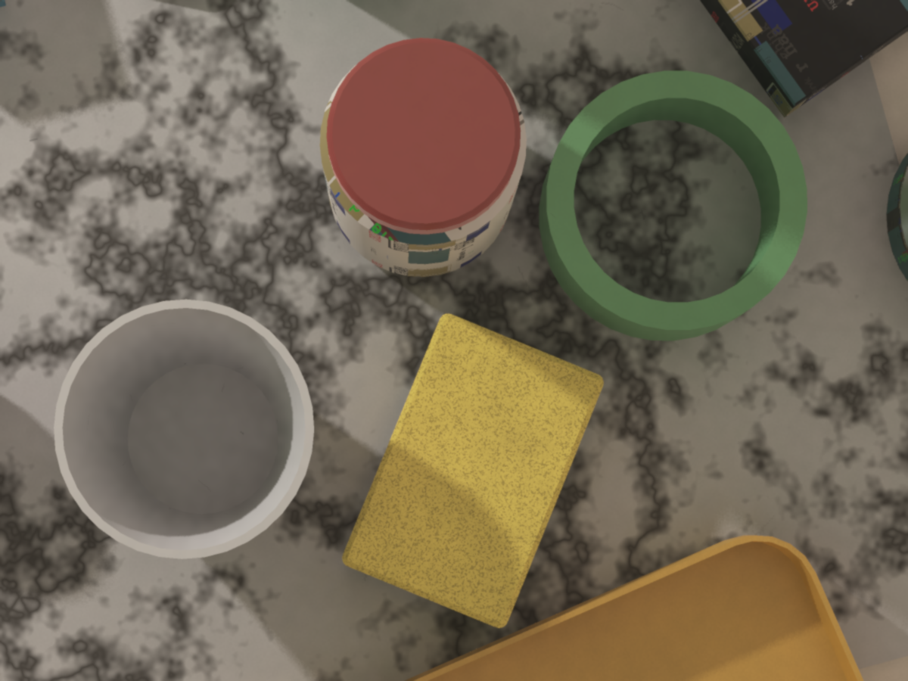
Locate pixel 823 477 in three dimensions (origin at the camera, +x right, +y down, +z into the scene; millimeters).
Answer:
(142, 52, 951)

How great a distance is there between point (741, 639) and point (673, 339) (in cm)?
11.7

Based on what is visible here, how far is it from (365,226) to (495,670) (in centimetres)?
19.4

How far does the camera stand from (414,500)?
911mm

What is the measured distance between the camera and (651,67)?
963mm

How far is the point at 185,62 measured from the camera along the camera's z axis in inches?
37.75

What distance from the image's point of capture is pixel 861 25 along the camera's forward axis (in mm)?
939

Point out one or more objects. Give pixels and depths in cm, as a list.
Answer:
- sponge (473, 471): 91.3 cm
- cup (184, 429): 94.3 cm

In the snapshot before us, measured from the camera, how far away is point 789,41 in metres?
0.938

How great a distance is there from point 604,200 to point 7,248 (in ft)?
0.757

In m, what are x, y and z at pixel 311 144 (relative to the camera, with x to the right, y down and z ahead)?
(-0.055, -0.076, 0.957)

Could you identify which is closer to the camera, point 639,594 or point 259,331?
point 259,331

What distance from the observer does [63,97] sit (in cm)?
95.7

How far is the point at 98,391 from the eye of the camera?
0.894m

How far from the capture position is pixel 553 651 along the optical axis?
940 mm

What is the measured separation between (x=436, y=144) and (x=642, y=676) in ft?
0.772

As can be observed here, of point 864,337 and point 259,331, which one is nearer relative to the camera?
point 259,331

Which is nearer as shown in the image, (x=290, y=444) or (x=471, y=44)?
(x=290, y=444)
